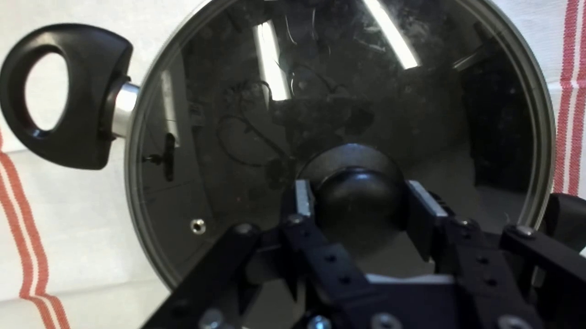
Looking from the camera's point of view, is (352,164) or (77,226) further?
(77,226)

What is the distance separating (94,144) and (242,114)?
93 mm

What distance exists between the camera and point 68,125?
196mm

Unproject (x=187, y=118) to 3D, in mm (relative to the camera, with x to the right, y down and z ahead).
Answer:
(-62, -27, 194)

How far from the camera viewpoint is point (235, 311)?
9.7cm

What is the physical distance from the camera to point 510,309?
0.08 m

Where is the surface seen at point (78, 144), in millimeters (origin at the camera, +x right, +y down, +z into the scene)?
(-129, -13, 202)

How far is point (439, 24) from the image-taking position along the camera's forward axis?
182 mm

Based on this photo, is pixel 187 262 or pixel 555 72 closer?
pixel 187 262

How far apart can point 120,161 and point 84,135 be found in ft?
0.39

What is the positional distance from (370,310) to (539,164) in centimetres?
18.1

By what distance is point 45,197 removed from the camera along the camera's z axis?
1.053ft

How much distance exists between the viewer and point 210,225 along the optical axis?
0.677 feet

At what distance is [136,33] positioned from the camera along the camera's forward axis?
11.04 inches

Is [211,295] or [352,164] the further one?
[352,164]

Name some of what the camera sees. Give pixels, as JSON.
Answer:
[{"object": "round glass lid", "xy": [329, 114]}]

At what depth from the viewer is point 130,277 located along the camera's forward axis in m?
0.34

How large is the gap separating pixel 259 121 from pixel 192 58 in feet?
0.17
